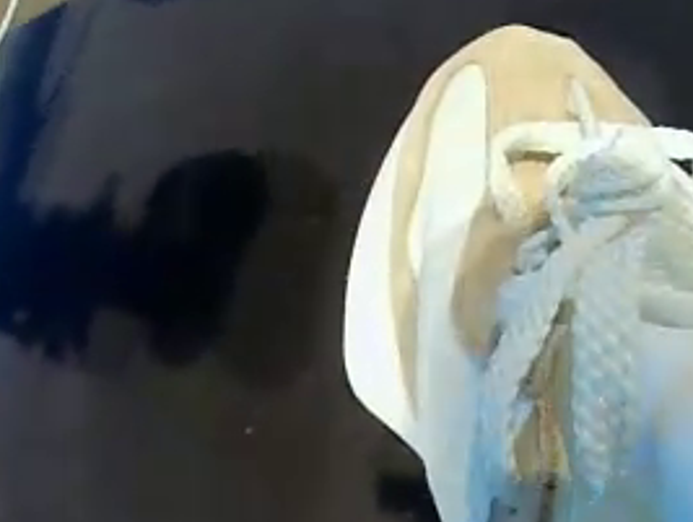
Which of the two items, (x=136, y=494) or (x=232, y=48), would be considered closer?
(x=136, y=494)

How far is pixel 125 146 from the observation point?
14.38 inches

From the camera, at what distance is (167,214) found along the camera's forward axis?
0.329m

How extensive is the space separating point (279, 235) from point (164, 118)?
0.461 feet

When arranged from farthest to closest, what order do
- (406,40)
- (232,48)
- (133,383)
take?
(232,48), (133,383), (406,40)

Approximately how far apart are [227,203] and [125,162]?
10.9cm

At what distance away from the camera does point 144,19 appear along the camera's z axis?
402mm

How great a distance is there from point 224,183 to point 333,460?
16.7 cm

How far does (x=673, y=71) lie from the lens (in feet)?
0.741

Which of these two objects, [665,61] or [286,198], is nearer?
[665,61]

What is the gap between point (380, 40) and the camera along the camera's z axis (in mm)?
295

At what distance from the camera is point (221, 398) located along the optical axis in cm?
28.3

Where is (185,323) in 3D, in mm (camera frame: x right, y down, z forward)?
(-92, 30, 304)

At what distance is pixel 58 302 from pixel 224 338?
167 millimetres

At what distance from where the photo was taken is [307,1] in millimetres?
327

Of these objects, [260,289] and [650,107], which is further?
[260,289]

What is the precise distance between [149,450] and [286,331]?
0.384 ft

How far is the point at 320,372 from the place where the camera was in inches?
10.27

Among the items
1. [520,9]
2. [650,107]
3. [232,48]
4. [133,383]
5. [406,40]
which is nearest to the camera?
[650,107]

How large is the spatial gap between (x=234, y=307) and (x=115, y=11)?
330 millimetres

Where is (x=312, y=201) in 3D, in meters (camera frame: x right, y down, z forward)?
(-0.018, -0.031, 0.285)

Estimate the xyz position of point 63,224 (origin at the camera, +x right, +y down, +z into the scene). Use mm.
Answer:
(-217, -41, 381)

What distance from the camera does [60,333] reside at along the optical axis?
0.357m
